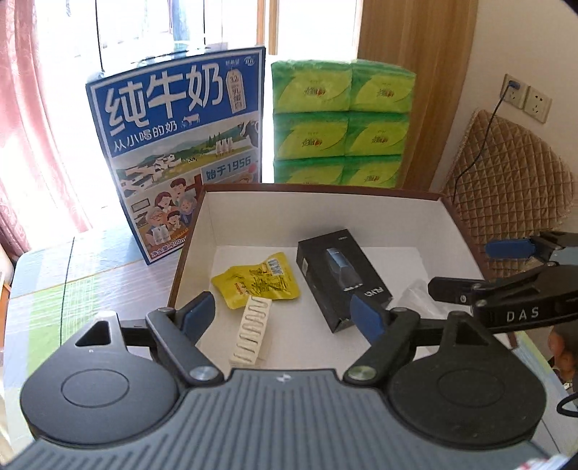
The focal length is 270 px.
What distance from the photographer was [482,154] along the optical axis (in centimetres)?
63.3

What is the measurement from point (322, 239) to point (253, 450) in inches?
13.51

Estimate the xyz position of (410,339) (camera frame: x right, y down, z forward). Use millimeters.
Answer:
(43, 37, 79)

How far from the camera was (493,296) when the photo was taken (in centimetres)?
12.2

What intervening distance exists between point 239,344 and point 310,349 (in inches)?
3.72

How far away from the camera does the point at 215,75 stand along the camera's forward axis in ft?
0.91

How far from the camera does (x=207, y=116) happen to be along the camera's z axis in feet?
1.00

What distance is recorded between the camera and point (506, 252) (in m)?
0.20

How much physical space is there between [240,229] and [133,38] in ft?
4.84

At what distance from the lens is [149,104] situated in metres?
0.25

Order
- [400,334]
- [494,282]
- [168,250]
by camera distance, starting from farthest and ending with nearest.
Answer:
[168,250] > [494,282] > [400,334]

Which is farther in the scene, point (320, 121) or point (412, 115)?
point (412, 115)

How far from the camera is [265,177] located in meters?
0.47

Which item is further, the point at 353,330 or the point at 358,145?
the point at 358,145

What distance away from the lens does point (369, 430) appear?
0.04m

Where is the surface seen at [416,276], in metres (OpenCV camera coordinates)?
(0.211, 0.073, 0.386)

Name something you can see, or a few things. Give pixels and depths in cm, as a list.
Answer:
- white patterned packet (251, 331): 27.5 cm
- blue milk carton case (181, 152): 31.2 cm
- yellow snack pouch (258, 284): 34.9 cm
- open cardboard box (405, 217): 37.8 cm
- black FLYCO carton (343, 278): 32.7 cm

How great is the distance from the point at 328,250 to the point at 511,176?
66.6 cm
